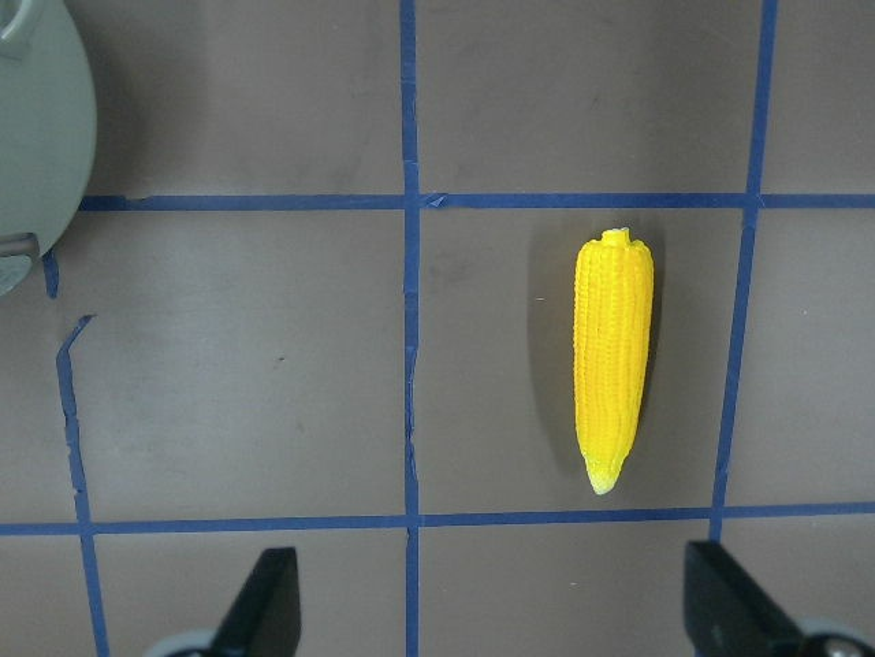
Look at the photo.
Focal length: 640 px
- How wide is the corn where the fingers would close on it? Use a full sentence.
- To grasp the corn, the gripper must open about 0.046 m.
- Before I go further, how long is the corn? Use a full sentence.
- The overall length of the corn works out to 0.187 m.
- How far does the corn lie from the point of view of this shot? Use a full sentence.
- From the viewpoint of this photo, the corn is 0.403 m away.
